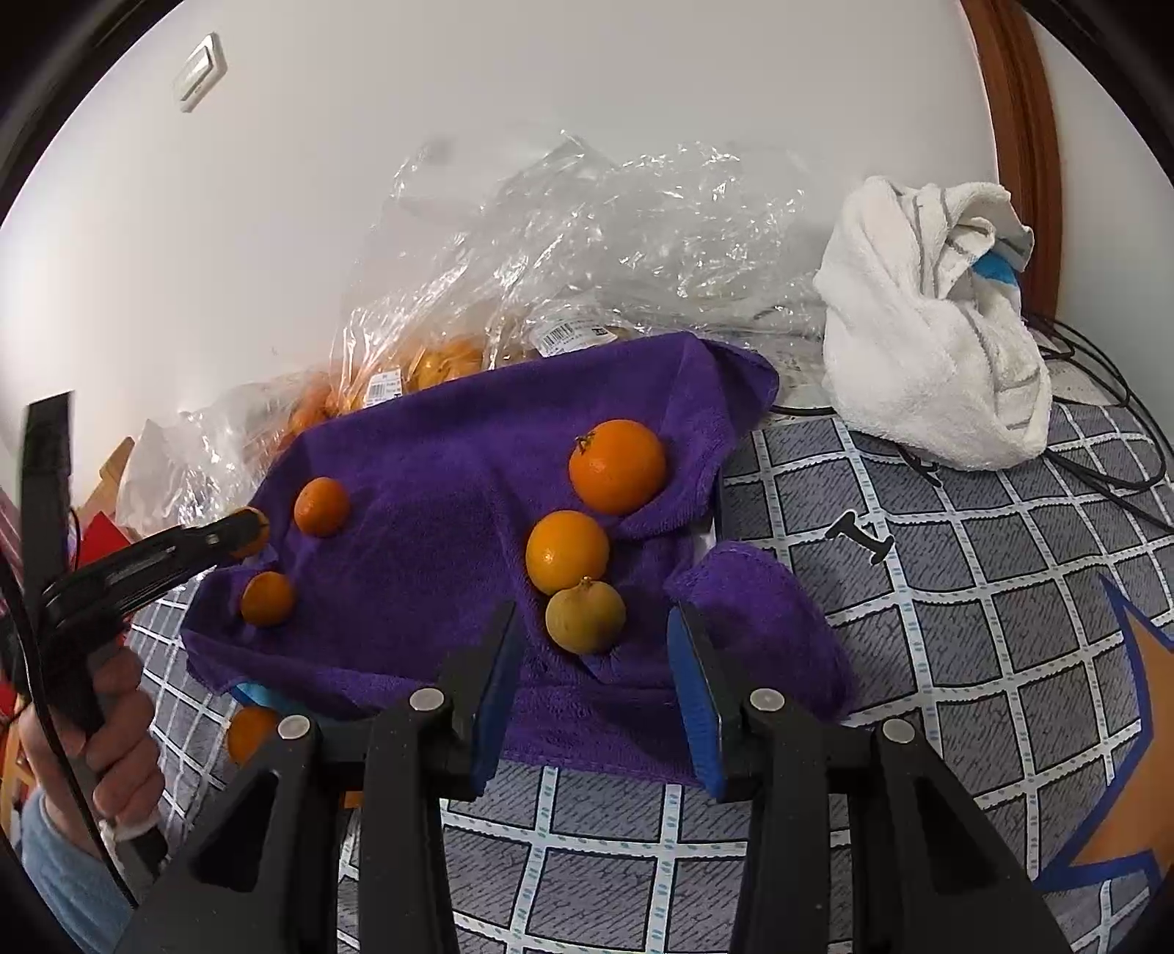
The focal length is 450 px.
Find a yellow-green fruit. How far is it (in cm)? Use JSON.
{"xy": [585, 617], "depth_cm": 15.1}
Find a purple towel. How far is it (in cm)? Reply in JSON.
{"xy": [450, 475], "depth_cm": 27.0}
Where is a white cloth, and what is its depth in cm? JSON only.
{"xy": [935, 365], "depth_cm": 14.0}
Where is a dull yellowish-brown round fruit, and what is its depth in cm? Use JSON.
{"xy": [266, 601], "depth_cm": 20.8}
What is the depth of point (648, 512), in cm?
18.6
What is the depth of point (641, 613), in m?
0.161
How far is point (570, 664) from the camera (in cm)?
15.5
